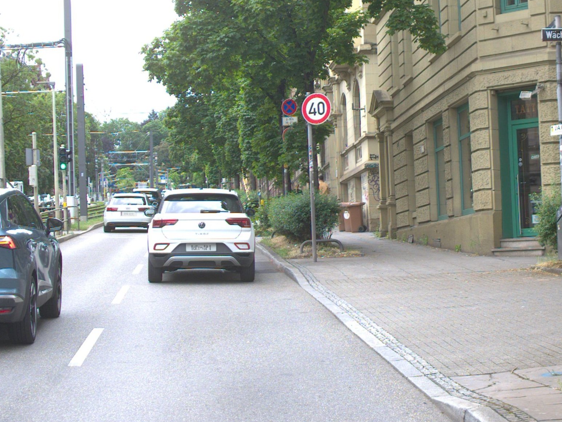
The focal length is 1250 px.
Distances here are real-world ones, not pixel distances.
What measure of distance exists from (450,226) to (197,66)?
6.51m

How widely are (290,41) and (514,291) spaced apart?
416 inches

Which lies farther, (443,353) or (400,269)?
(400,269)

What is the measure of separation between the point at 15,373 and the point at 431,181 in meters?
20.1

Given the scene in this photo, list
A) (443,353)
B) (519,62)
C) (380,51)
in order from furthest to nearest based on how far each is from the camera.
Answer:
1. (380,51)
2. (519,62)
3. (443,353)

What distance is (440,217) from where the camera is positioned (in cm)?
2873

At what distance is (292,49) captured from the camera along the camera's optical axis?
1039 inches

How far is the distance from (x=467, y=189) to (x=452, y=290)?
9025mm

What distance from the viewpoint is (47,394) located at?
942cm

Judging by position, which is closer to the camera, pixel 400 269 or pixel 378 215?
pixel 400 269

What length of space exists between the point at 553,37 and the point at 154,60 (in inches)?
355

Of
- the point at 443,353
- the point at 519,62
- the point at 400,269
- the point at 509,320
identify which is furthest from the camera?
the point at 519,62

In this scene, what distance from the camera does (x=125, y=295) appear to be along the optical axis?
720 inches

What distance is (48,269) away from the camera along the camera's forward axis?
13251 millimetres

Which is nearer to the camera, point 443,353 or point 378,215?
point 443,353

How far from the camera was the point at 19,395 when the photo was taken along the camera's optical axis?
9367mm

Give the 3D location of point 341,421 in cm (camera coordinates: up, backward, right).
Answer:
(-141, -841, 40)

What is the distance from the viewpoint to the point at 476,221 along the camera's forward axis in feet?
81.5

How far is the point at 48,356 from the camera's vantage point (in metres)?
11.6

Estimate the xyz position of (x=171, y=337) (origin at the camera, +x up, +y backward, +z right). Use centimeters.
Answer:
(-132, -1310, -115)

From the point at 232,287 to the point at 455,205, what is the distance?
409 inches

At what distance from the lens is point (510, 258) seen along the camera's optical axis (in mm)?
23031

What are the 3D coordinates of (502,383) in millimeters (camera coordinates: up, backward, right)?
(-1321, -9651, 1707)
